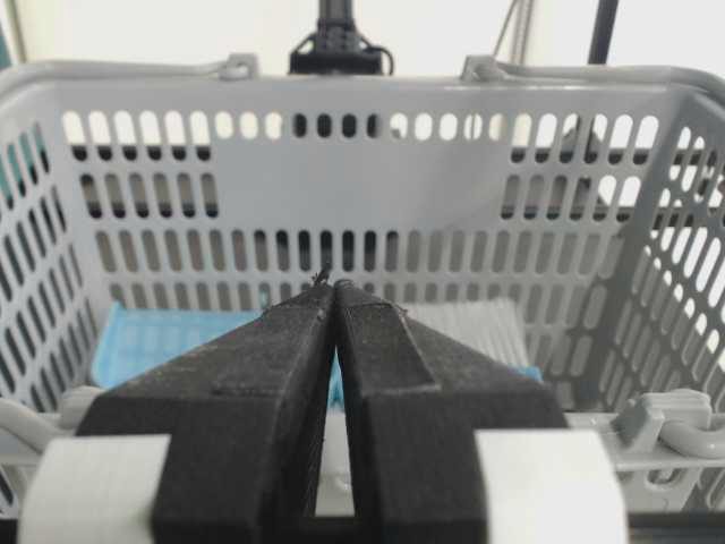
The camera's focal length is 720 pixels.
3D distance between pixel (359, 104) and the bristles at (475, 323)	6.6in.
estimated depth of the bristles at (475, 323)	19.7in.
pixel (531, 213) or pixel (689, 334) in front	Pixel (689, 334).
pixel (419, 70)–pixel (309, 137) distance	25.5in.
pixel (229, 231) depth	20.5in.
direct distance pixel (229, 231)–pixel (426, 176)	5.8in.
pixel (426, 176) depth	19.9in.
